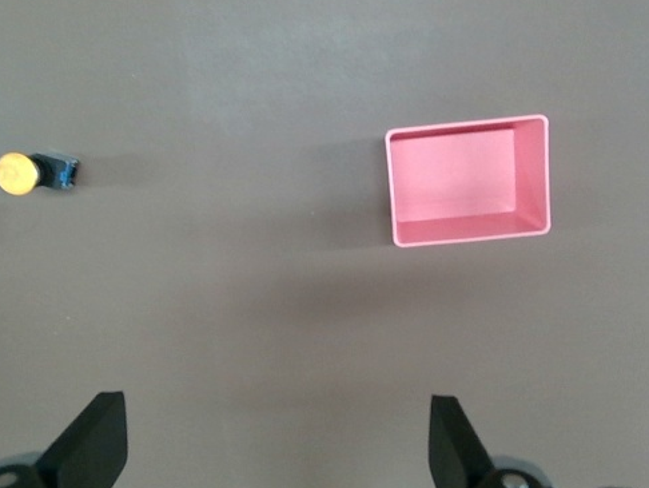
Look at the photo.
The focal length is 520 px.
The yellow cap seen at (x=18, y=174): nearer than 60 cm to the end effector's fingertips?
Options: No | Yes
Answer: Yes
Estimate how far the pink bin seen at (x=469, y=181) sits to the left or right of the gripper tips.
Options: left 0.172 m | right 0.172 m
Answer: right 0.172 m
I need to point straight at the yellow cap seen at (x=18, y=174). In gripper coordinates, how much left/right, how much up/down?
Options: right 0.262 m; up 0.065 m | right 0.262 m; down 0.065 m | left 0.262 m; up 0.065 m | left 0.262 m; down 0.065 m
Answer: left 0.262 m; up 0.065 m
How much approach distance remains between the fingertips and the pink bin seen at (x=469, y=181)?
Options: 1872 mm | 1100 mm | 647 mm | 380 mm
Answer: 380 mm
